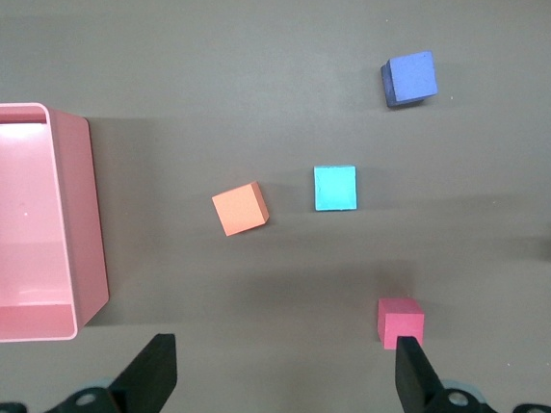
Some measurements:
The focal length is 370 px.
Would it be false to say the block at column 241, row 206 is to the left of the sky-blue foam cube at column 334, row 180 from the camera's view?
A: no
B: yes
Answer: A
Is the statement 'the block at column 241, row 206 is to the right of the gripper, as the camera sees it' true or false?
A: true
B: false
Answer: B
